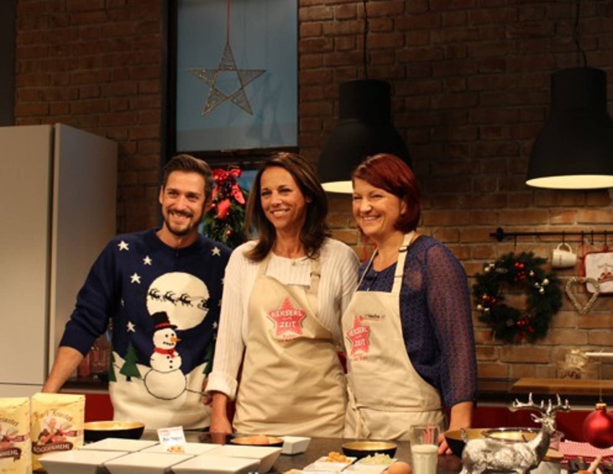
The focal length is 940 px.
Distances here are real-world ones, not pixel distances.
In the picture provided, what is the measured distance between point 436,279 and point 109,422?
93 cm

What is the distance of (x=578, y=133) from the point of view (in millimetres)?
4027

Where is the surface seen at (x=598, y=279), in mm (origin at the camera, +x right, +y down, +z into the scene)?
(1465, 211, 4711)

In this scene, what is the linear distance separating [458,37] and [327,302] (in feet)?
8.67

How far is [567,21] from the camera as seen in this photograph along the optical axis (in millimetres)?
4852

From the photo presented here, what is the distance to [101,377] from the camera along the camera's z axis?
4703 mm

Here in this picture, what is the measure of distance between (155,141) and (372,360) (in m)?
3.21

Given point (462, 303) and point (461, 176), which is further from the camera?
point (461, 176)

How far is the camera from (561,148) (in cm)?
402

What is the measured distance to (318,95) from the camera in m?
5.21

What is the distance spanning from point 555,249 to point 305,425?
249 cm

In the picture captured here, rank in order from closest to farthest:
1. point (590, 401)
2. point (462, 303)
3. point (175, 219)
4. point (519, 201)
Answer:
point (462, 303) → point (175, 219) → point (590, 401) → point (519, 201)

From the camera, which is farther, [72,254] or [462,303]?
[72,254]

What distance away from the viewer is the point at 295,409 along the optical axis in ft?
8.93

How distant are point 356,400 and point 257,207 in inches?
27.4

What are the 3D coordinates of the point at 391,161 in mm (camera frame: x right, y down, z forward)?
(241, -213, 2650)

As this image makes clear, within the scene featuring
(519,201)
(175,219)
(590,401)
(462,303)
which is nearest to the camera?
(462,303)

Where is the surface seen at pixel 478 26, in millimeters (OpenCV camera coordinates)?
(910, -1116, 4973)

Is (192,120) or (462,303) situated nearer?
(462,303)

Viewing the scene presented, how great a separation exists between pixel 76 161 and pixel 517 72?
7.82 feet

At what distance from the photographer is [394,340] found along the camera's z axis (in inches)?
100

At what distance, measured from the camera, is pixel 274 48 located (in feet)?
18.0

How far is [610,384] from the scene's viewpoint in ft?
13.5
